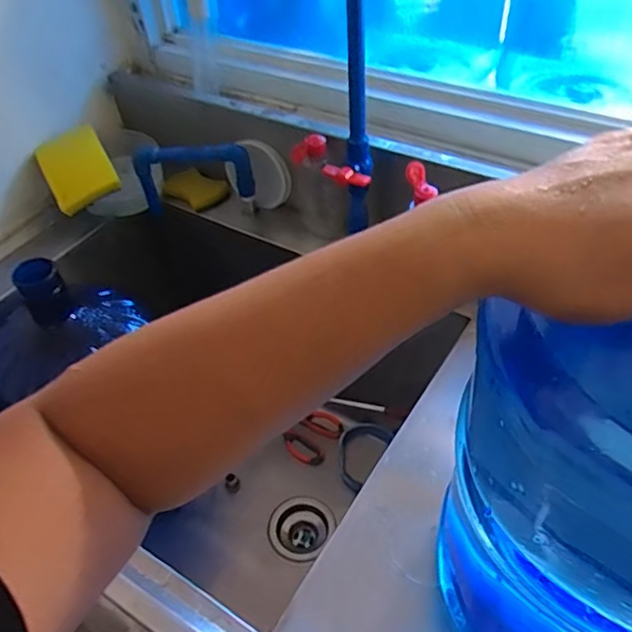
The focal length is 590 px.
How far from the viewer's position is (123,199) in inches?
39.47

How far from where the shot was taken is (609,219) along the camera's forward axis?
0.219 meters

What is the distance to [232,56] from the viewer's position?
3.064 ft

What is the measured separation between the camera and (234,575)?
1040mm

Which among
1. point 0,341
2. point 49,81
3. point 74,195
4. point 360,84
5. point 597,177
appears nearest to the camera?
point 597,177

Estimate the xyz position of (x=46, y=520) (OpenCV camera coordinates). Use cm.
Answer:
(-10.1, 7.7, 21.8)

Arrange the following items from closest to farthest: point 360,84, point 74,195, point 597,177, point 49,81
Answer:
point 597,177 < point 360,84 < point 74,195 < point 49,81

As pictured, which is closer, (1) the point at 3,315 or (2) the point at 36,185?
(1) the point at 3,315

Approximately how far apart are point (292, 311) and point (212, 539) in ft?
3.040

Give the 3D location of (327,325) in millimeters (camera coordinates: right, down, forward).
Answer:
(5, 4, 243)

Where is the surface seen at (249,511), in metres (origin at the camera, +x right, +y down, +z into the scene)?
(-0.121, 0.354, 1.051)

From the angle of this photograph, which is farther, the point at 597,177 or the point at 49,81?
the point at 49,81

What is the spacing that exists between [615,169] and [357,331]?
0.382 feet

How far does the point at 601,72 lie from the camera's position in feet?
2.780

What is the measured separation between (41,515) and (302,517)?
0.857 m

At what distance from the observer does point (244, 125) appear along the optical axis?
3.542 ft

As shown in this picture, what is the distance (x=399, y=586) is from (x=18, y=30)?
84.9 cm

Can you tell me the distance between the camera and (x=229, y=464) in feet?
0.908

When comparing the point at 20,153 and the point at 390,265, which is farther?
the point at 20,153

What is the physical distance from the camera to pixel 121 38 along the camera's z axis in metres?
1.090

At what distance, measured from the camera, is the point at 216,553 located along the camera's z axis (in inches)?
41.62

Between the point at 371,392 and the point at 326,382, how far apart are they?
0.825m
